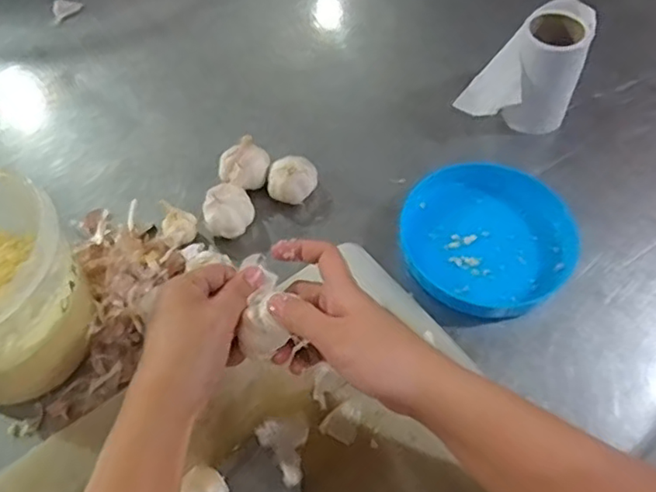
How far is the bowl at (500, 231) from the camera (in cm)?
51.3
